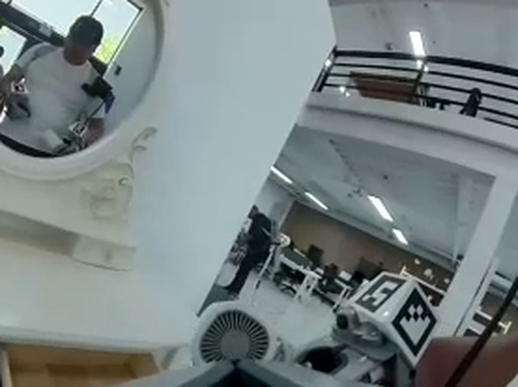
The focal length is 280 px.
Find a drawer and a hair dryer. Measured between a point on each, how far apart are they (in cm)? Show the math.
Drawer: at (58, 380), depth ≈ 47.7 cm
Hair dryer: at (229, 337), depth ≈ 23.5 cm
Offset in the image plane ≈ 39.3 cm
Depth offset = 47.7 − 23.5 = 24.2 cm
Distance = √(offset in the image plane² + depth offset²) = √(39.3² + 24.2²) = 46.2 cm
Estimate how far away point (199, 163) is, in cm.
100.2
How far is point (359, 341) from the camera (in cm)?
27.6
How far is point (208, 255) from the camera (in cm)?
124.5
